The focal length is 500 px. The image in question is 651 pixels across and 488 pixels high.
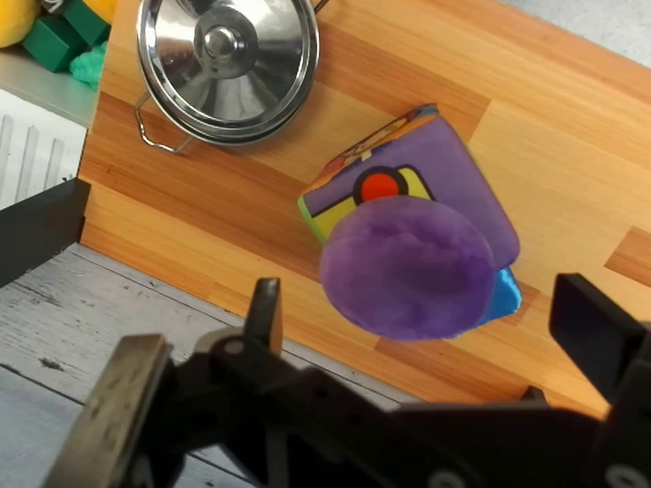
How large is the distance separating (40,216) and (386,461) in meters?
0.32

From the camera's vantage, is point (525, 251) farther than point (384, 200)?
Yes

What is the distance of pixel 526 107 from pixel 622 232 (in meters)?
0.09

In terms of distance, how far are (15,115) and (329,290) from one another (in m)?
0.29

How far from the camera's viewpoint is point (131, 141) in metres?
0.33

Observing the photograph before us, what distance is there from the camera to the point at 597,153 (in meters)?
0.28

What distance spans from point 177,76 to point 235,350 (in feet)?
0.72

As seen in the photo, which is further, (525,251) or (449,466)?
(525,251)

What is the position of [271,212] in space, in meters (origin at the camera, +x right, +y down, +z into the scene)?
(-0.035, -0.021, 0.330)

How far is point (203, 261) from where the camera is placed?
1.164 ft

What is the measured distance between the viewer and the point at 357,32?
0.916 ft

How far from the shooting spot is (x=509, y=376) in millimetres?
335

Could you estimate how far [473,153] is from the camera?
0.946 ft

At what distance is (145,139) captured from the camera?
0.31 metres

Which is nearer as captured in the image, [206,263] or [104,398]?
[104,398]

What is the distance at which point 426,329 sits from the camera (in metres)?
0.18

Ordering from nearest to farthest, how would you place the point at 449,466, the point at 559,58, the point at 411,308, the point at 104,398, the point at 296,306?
1. the point at 449,466
2. the point at 104,398
3. the point at 411,308
4. the point at 559,58
5. the point at 296,306

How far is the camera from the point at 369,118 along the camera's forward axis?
29.5 cm

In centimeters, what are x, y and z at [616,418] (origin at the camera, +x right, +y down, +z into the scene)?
(4.8, 2.9, 8.1)

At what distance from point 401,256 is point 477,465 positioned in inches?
4.01

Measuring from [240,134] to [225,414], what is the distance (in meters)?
0.21

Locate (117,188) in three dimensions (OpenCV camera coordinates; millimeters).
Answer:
(-143, -39, 348)

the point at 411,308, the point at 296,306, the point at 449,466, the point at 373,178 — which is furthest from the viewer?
the point at 296,306
